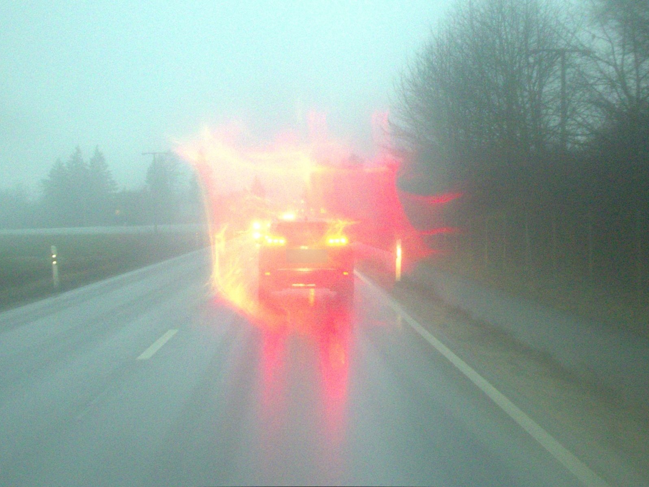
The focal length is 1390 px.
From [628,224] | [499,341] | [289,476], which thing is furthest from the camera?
[628,224]

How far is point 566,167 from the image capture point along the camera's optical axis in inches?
1687

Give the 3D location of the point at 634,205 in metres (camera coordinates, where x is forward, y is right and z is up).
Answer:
(32.78, 7.30, 0.88)

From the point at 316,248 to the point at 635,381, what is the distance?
33.1ft

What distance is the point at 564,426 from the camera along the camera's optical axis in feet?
36.0

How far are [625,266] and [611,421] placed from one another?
21.5 meters

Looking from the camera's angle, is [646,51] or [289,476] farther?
[646,51]

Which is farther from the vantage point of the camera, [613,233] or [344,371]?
[613,233]

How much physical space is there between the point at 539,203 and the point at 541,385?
99.6 ft

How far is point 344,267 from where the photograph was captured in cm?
2441

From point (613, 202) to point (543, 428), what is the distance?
85.9 feet

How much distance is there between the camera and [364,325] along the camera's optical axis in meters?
24.3

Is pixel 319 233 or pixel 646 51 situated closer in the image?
pixel 646 51

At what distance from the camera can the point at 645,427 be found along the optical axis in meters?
11.0

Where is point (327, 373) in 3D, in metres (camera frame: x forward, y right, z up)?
(24.45, 0.05, -2.27)

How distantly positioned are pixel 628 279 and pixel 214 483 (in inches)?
991

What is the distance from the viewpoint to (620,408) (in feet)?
40.9

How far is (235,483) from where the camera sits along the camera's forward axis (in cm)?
795

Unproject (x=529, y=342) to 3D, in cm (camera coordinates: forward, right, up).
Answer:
(1826, 268, -128)

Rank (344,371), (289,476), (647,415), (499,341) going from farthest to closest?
(344,371) → (499,341) → (647,415) → (289,476)

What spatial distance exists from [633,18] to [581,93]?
1001 centimetres

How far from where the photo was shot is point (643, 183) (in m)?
32.4

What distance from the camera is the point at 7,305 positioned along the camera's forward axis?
26744 mm
